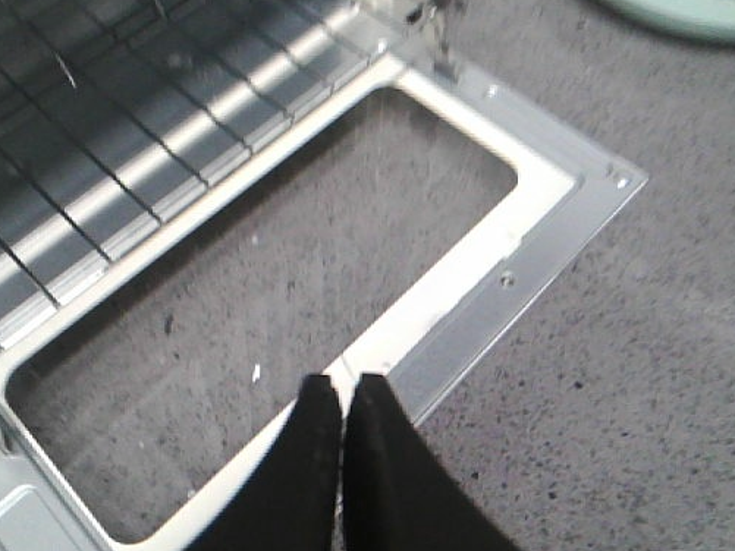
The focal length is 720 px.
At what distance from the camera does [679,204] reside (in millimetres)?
354

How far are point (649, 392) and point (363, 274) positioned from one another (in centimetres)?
13.1

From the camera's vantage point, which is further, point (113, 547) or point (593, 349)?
point (593, 349)

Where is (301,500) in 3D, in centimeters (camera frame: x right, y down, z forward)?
(-0.7, 2.4, 7.9)

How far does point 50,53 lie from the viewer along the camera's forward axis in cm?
36.1

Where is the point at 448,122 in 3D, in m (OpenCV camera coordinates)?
(0.039, -0.075, 0.348)

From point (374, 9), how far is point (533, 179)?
12.3 centimetres

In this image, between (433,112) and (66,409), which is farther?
(433,112)

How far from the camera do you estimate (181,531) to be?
252 millimetres

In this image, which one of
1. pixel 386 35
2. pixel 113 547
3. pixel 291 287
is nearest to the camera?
pixel 113 547

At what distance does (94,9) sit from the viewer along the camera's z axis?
0.377 metres

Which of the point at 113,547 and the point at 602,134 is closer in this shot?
the point at 113,547

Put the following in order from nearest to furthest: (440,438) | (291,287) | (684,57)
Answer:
(440,438) → (291,287) → (684,57)

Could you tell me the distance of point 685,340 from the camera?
12.54 inches

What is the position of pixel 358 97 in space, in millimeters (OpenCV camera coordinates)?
(-4, -87, 348)

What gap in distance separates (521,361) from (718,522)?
0.090m

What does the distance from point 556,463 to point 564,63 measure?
224 mm

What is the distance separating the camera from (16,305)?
0.288m

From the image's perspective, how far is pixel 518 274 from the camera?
0.983 ft

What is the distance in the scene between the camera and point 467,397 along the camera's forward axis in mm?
309

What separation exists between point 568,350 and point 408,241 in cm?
8.7

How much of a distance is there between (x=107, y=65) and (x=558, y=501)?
0.288 meters

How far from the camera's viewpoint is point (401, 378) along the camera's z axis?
27.8 cm
